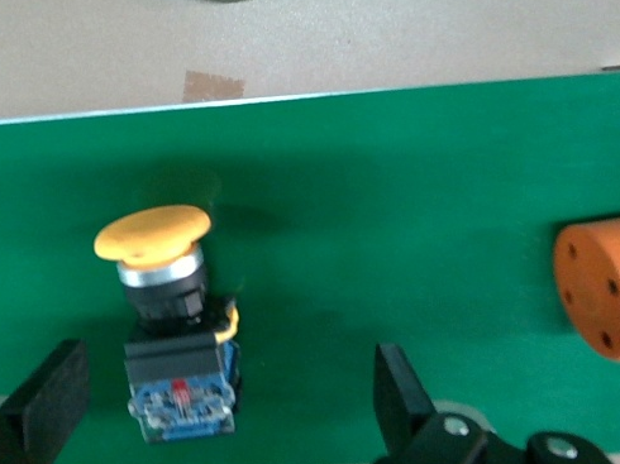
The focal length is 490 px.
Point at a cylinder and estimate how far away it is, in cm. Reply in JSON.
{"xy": [611, 263], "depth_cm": 15.0}
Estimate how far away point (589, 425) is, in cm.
18.8
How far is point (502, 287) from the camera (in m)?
0.18
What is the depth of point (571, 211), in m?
0.18
